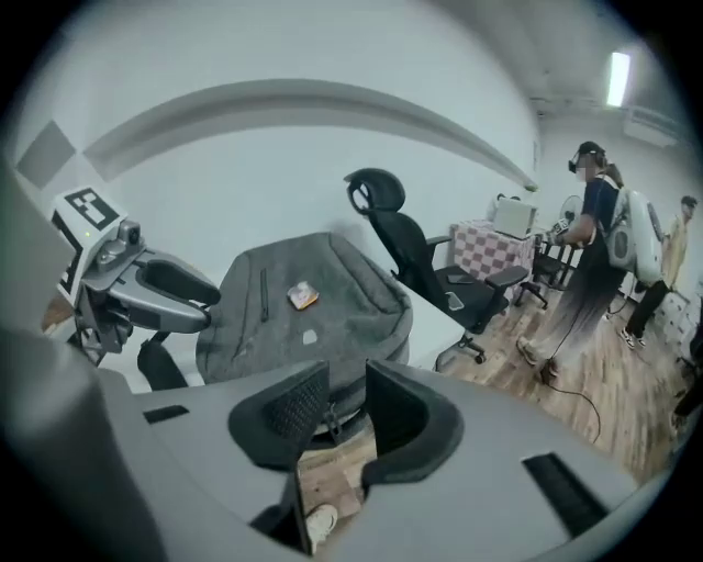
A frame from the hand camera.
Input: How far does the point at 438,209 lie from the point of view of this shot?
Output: 118.2 cm.
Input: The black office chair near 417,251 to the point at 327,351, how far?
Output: 41.4 cm.
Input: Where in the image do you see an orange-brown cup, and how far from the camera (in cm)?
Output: No orange-brown cup in view.
